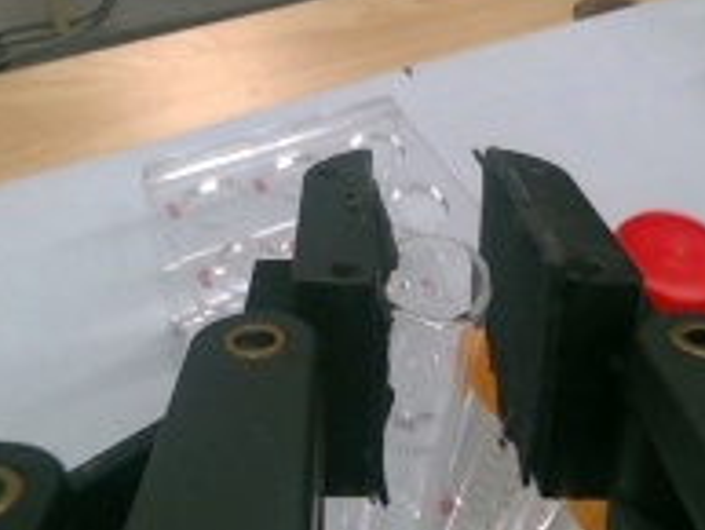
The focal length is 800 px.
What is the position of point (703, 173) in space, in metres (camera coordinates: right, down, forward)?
(0.146, -0.038, 0.329)

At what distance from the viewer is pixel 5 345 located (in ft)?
0.860

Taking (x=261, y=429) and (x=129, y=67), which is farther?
(x=129, y=67)

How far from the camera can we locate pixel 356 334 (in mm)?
81

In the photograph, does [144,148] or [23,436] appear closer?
[23,436]

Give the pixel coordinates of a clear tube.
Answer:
[440, 283]

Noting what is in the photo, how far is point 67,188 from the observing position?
1.015 ft

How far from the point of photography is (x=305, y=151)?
22.4 centimetres

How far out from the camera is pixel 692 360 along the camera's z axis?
0.071 meters

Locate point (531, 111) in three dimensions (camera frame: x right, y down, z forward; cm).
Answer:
(8.0, -6.9, 35.1)

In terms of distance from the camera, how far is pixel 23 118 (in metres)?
0.365

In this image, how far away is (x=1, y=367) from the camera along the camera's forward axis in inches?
10.11

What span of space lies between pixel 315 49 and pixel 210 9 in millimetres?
1276

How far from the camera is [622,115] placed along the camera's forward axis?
0.351m

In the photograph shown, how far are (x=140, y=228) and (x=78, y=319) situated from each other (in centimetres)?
4.5

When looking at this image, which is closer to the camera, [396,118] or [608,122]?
[396,118]
